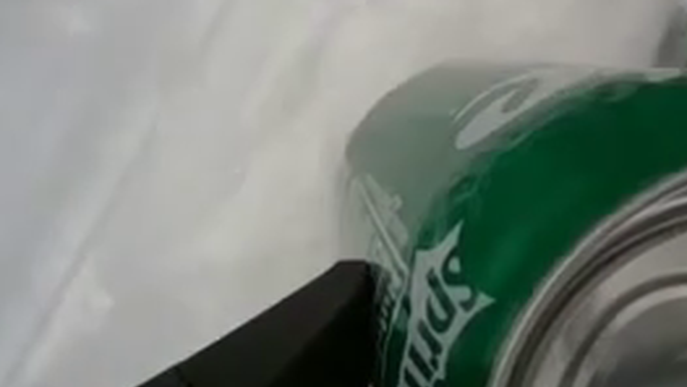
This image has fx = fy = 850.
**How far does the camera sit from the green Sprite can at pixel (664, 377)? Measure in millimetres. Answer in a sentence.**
The distance between the lens and the green Sprite can at pixel (664, 377) is 72 millimetres.

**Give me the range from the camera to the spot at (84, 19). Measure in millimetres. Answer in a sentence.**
The estimated depth of the spot at (84, 19) from the camera is 234 millimetres.

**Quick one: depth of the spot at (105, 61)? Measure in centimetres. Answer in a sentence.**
The spot at (105, 61) is at a depth of 23.4 centimetres.

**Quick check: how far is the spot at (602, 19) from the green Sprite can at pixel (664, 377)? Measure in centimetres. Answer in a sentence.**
The estimated distance from the green Sprite can at pixel (664, 377) to the spot at (602, 19) is 15.9 centimetres.

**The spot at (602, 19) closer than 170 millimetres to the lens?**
no

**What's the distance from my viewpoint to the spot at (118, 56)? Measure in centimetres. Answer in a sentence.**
Along the camera's viewing axis, the spot at (118, 56) is 23.4 centimetres out.

